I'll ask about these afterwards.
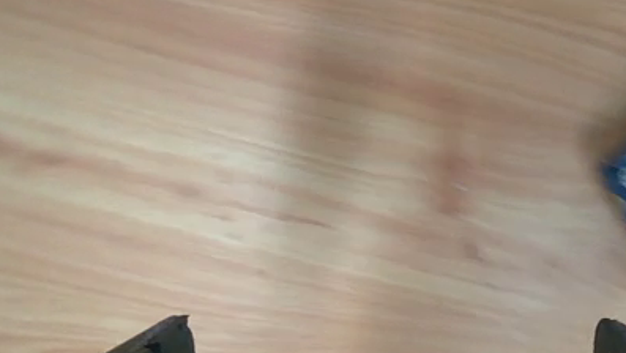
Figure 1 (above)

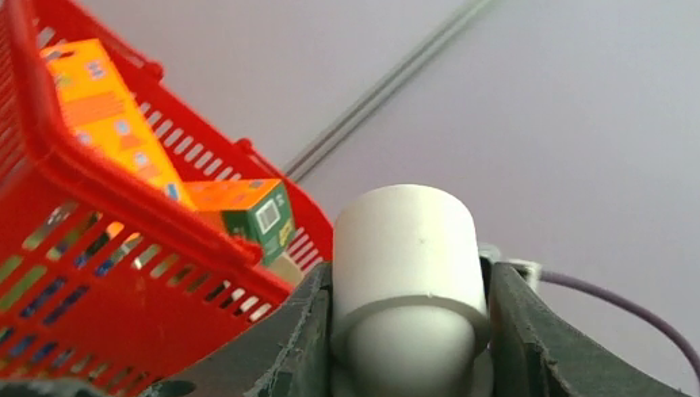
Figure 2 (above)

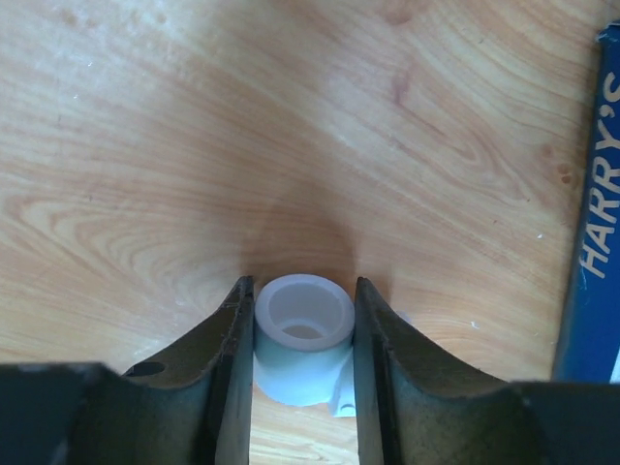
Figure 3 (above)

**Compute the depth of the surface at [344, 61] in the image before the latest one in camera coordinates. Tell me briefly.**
Approximately 96.4 cm.

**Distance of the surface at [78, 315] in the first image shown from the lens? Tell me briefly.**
It's about 28.9 cm away.

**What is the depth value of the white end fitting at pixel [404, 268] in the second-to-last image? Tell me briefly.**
11.6 cm or so.

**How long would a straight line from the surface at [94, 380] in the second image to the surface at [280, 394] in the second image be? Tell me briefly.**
Roughly 42.9 cm in a straight line.

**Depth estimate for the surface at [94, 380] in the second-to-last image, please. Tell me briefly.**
That's 45.3 cm.

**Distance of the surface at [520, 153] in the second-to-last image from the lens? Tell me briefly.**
That's 93.8 cm.

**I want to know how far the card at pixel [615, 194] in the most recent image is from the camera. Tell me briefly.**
The camera is 13.0 cm from the card at pixel [615, 194] in the most recent image.

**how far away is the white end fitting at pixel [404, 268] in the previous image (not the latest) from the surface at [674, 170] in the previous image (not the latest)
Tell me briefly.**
Straight line: 86.8 cm.

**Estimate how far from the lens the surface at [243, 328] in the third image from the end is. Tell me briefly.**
Estimated at 28.4 cm.

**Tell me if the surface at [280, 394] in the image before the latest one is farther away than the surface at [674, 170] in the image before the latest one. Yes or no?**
No.

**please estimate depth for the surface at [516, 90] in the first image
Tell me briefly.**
The surface at [516, 90] in the first image sits about 26.0 cm away.

